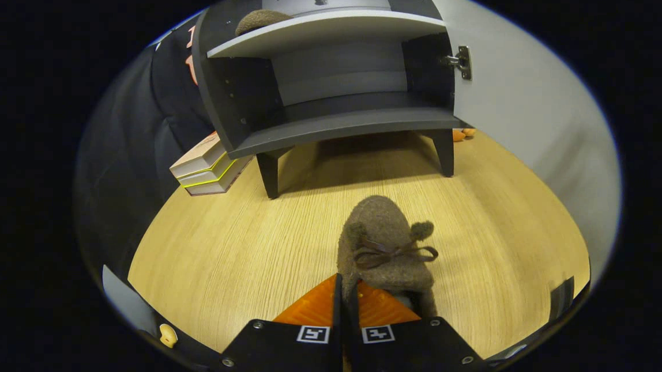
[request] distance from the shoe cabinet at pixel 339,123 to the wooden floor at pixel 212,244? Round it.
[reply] About 29 centimeters.
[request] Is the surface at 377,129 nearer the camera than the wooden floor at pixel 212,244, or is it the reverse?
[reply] The surface at 377,129.
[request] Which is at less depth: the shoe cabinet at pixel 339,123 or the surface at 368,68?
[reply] The shoe cabinet at pixel 339,123.
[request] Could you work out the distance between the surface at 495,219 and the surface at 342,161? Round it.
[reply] About 29 centimeters.
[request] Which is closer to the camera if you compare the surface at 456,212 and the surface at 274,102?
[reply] The surface at 456,212.
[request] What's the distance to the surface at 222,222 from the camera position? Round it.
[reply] About 30 centimeters.
